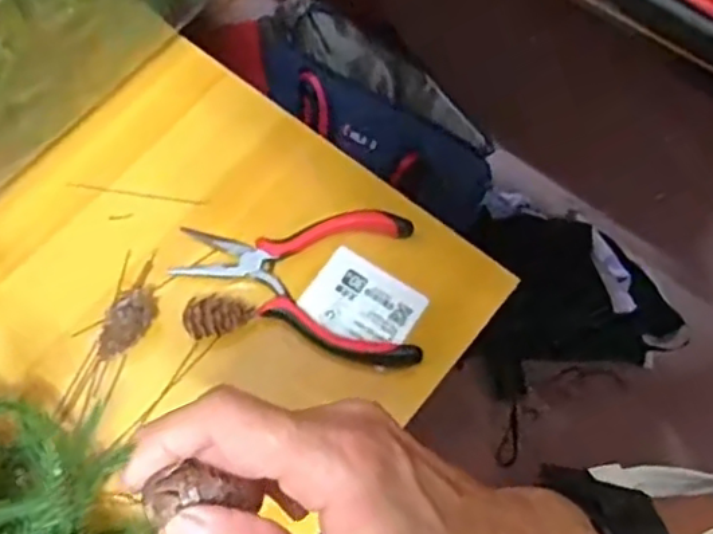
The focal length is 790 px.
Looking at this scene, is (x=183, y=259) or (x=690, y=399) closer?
(x=183, y=259)

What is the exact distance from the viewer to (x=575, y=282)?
0.95 meters

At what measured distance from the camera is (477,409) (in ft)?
3.05

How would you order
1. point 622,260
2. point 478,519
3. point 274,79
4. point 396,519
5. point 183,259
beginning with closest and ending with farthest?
point 396,519 < point 478,519 < point 183,259 < point 274,79 < point 622,260

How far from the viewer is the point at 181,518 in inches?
9.51

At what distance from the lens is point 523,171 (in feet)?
3.44

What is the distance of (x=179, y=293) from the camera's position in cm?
43.7

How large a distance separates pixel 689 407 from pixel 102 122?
2.716 feet

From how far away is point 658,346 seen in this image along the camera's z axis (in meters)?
0.94

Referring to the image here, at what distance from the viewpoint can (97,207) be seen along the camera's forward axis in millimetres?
455

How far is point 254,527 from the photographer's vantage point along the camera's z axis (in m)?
0.24

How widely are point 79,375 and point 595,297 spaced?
683 mm

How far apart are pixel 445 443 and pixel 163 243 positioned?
55.5cm

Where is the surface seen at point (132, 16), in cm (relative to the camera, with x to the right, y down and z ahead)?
(-13.7, -15.3, 48.3)

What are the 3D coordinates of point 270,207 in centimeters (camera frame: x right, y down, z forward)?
(-4.9, -3.4, 45.0)

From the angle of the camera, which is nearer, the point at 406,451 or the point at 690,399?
the point at 406,451

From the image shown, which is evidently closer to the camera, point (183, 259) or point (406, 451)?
point (406, 451)

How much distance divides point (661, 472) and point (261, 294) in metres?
0.22

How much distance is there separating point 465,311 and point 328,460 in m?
0.21

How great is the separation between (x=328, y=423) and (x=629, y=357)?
0.77 metres

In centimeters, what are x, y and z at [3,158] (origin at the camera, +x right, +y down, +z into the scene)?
(-20.2, -6.2, 45.2)

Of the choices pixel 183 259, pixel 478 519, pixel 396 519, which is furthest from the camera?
pixel 183 259

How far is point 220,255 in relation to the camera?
0.44 m
